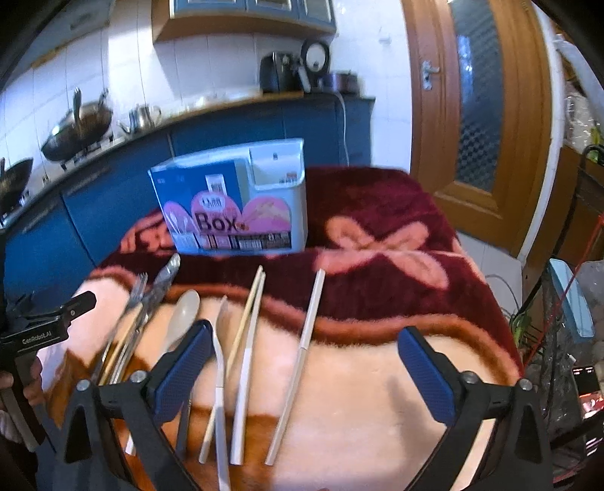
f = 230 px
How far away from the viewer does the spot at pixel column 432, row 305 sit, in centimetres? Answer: 17.8
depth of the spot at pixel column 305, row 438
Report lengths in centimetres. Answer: 11.1
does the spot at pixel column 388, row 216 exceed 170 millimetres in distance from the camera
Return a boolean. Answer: True
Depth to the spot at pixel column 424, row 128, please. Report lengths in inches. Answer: 41.6
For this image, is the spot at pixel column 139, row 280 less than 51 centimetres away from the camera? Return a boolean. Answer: True
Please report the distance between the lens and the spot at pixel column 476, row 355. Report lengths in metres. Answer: 0.132
